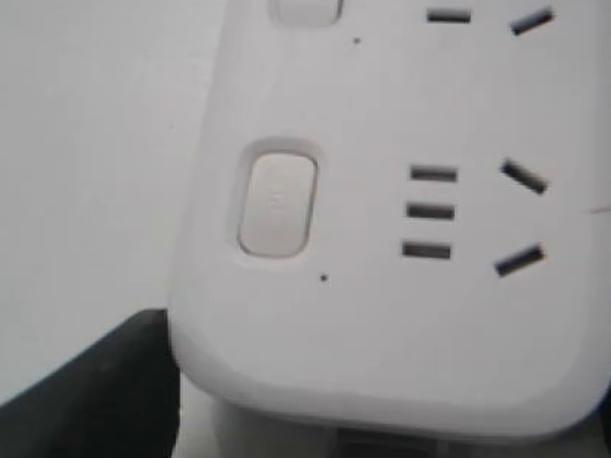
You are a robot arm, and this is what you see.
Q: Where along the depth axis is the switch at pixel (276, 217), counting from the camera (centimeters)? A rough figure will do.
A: Somewhere near 12 cm.
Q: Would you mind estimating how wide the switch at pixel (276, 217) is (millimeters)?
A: I'd put it at 11 mm.
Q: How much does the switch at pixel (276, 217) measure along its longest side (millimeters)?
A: close to 17 mm
